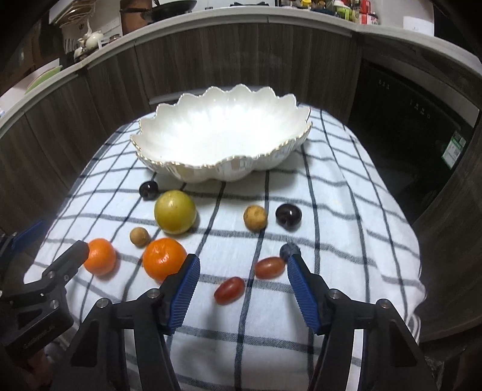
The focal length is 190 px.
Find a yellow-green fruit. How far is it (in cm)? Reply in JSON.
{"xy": [174, 210], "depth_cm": 17.8}
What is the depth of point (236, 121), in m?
0.352
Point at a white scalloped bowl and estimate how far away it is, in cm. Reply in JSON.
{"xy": [220, 135], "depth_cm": 32.4}
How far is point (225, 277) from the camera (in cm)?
16.8
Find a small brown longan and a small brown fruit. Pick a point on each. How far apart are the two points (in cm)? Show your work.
Small brown longan: pixel (255, 216), depth ≈ 19.0 cm
Small brown fruit: pixel (139, 236), depth ≈ 18.2 cm
Difference in the image plane ≈ 13.0 cm
Depth difference = 19.0 - 18.2 = 0.8 cm
Straight-line distance = sqrt(difference in the image plane^2 + depth difference^2) = sqrt(13.0^2 + 0.8^2) = 13.0 cm
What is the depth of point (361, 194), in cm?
21.6
